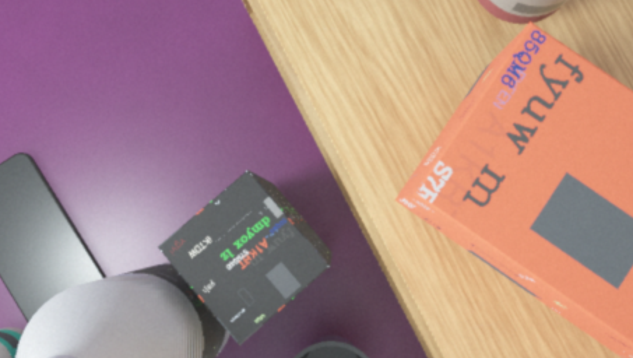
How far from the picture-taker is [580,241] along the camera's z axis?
27.1cm

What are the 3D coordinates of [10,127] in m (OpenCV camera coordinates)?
(-0.248, -0.042, 0.724)

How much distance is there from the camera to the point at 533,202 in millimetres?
272

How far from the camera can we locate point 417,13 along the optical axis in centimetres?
37.0

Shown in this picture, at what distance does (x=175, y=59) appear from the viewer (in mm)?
723

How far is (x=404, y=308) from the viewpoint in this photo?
2.295ft

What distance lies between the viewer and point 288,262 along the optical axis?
0.51m

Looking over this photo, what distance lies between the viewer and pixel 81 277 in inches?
27.91

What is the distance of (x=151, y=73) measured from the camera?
2.373 feet

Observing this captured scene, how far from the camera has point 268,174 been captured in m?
0.72
